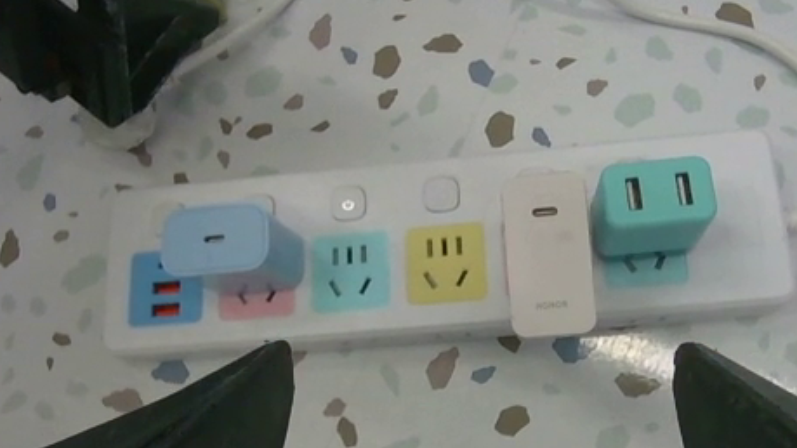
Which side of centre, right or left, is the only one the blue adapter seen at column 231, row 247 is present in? left
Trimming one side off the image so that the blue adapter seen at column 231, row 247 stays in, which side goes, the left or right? right
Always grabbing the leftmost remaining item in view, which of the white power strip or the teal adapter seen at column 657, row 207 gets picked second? the teal adapter
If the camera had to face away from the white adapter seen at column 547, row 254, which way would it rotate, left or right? left
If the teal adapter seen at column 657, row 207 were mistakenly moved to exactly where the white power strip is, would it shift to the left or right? left
